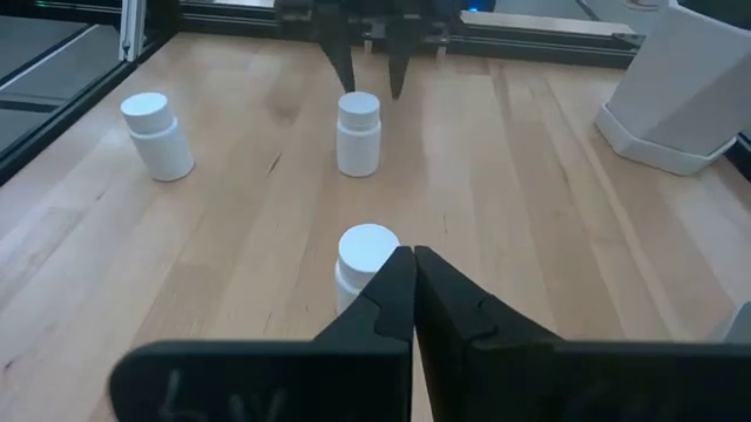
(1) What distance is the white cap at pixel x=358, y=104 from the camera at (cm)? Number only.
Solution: 32.4
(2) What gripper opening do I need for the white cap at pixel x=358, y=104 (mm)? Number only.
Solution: 32
